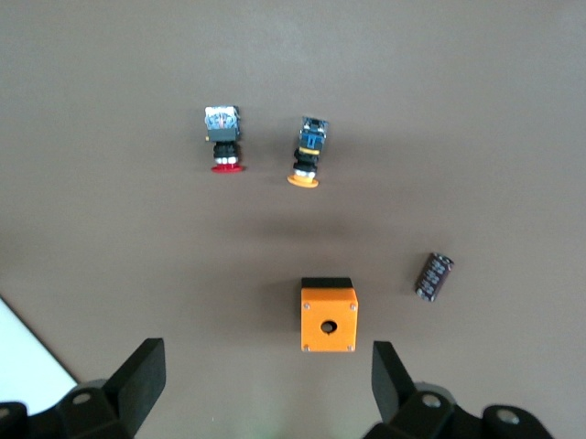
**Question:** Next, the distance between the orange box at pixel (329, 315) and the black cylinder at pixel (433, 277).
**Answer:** 0.153 m.

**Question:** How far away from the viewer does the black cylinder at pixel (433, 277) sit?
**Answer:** 0.480 m.

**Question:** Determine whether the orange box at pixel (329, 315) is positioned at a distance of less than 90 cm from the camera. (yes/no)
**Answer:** Yes.

